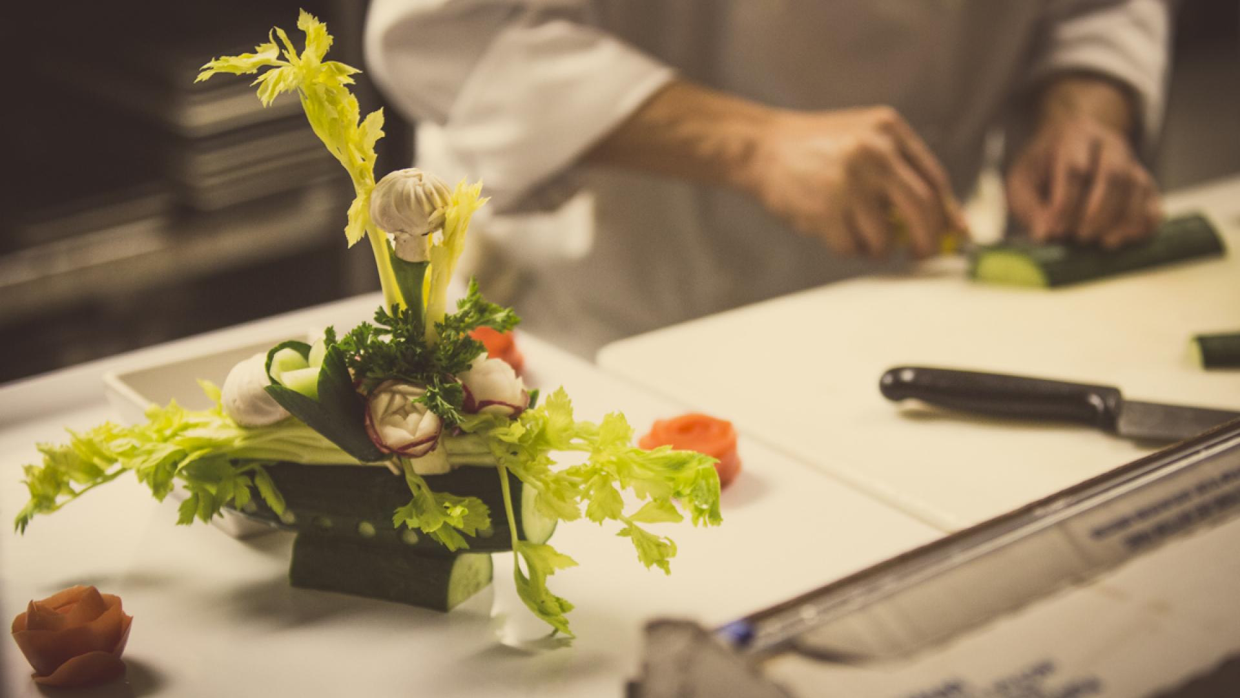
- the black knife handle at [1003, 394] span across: 2.0 centimetres
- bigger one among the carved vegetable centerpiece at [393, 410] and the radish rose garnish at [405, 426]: The carved vegetable centerpiece
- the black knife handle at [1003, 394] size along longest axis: 13.0 centimetres
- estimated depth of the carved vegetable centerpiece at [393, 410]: 72.0 centimetres
